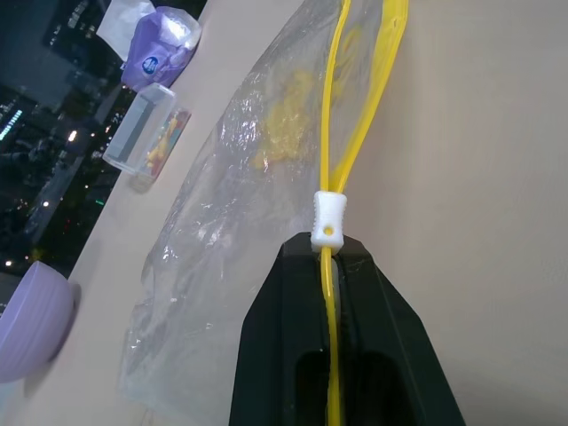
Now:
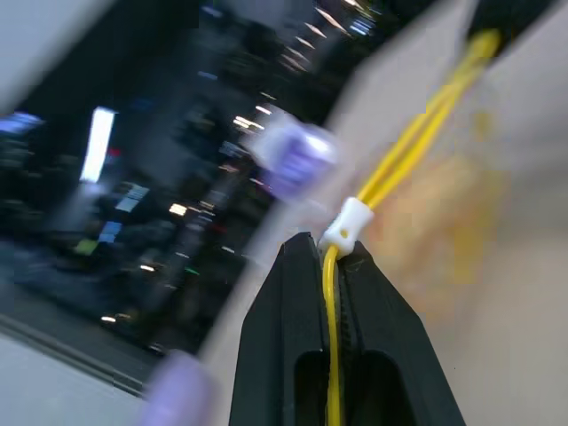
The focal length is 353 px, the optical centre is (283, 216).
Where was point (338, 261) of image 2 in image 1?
on the gripper
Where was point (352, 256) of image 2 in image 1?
on the gripper
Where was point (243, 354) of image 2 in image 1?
on the gripper
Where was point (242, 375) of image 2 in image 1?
on the gripper
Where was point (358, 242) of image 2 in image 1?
on the gripper
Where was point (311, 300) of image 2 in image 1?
on the gripper
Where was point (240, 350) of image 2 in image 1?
on the gripper
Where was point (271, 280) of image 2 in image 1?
on the gripper
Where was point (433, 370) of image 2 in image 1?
on the gripper
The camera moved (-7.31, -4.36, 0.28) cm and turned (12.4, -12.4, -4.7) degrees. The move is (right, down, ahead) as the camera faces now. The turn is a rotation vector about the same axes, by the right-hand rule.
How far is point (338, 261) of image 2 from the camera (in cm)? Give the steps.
In image 1: it moves with the camera, so can't triangulate
Depth by eye ≈ 7.8 cm
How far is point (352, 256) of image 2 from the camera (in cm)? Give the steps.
In image 1: it moves with the camera, so can't triangulate
Depth by eye ≈ 7.8 cm
